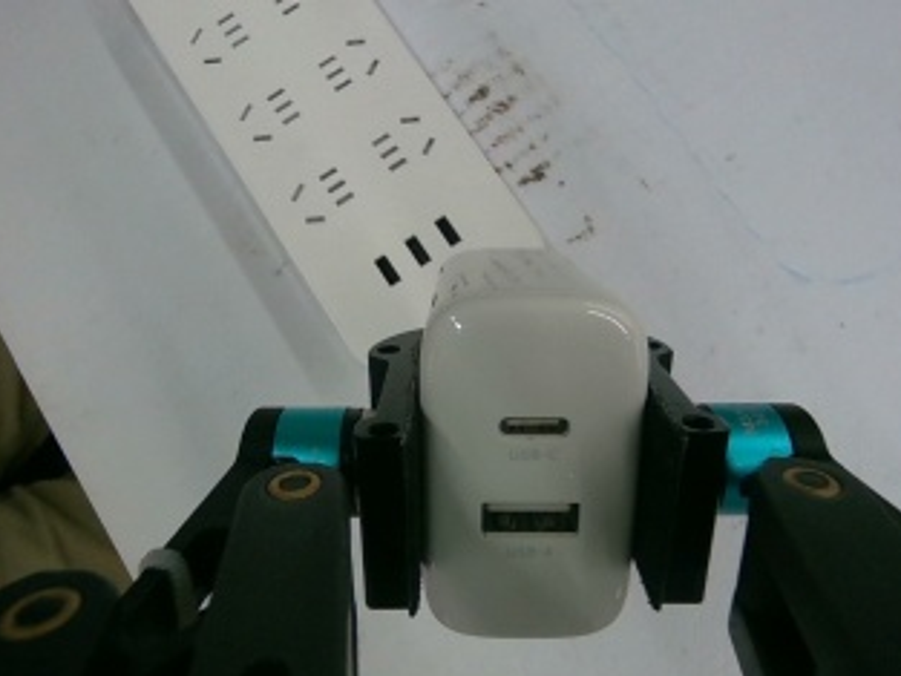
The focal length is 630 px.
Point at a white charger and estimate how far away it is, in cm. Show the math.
Position in the image: (536, 343)
Edges: (427, 444), (637, 444)
Apparent span = 637 - 427 = 210 px
Physical span ~ 2.9 cm
Distance = focal length * physical span / apparent span = 630 * 2.9 / 210 = 8.7 cm
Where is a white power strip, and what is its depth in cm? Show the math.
Position in the image: (378, 194)
Edges: (244, 184), (419, 67)
Apparent span = sqrt((419 - 244)**2 + (184 - 67)**2) = 211 px
Physical span ~ 8.5 cm
Distance = focal length * physical span / apparent span = 630 * 8.5 / 211 = 25.4 cm
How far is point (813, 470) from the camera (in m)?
0.073
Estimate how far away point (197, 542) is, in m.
0.070
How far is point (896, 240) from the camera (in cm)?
26.1
